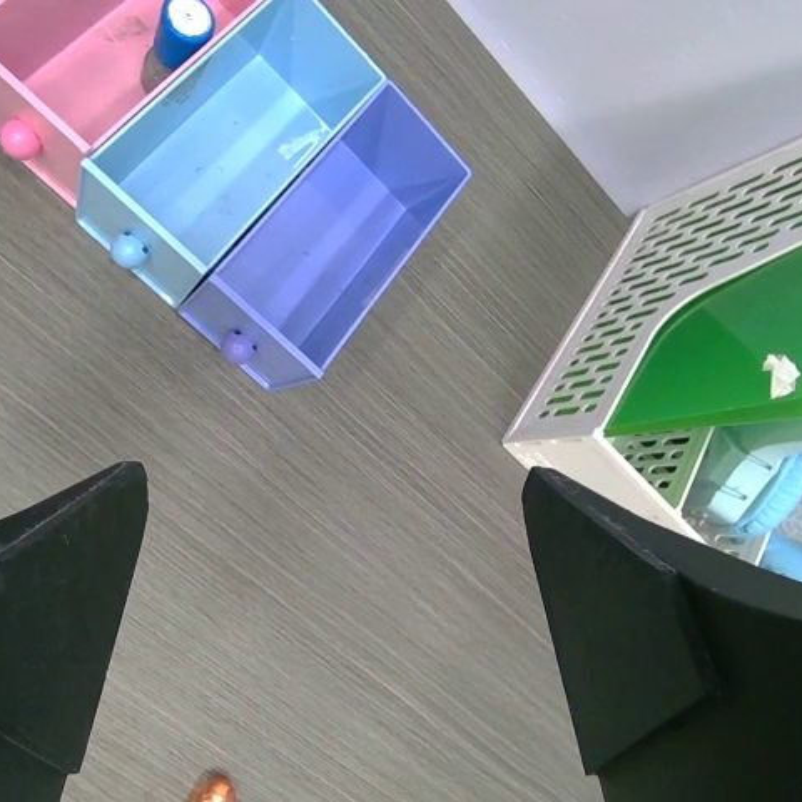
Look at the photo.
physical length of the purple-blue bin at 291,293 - 18 cm.
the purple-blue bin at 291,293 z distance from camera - 41 cm.
